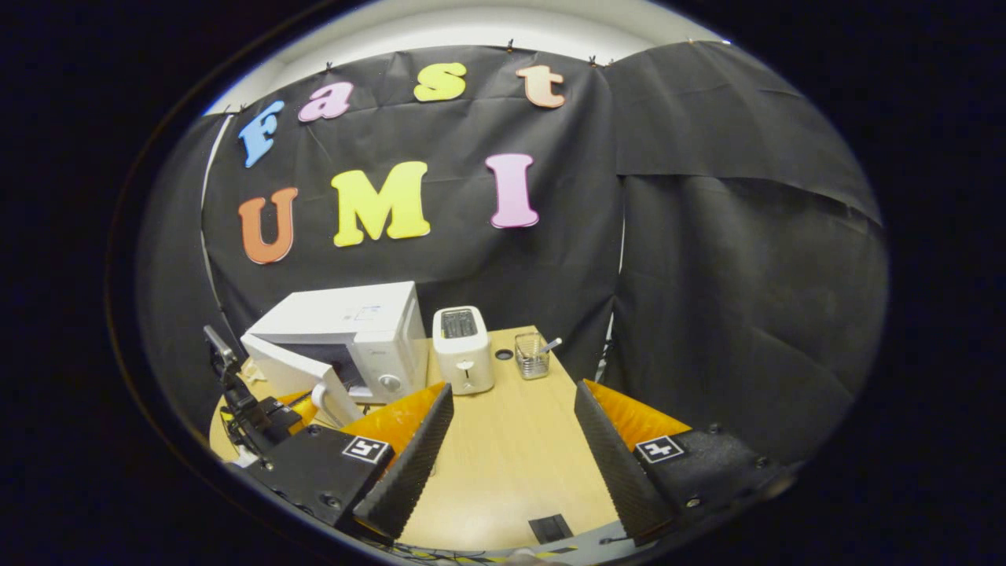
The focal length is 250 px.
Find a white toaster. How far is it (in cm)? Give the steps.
Position in the image: (464, 350)
Opposite edges: (435, 354), (489, 347)
Apparent size = sqrt((489 - 435)^2 + (354 - 347)^2) = 54 px
True size: about 11.8 cm
Depth = focal length * true size / apparent size = 250 * 11.8 / 54 = 54.6 cm
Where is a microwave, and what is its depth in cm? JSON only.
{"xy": [353, 325], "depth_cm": 41.9}
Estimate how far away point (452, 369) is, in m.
0.52
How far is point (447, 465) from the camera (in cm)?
35.2
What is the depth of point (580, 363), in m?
1.13
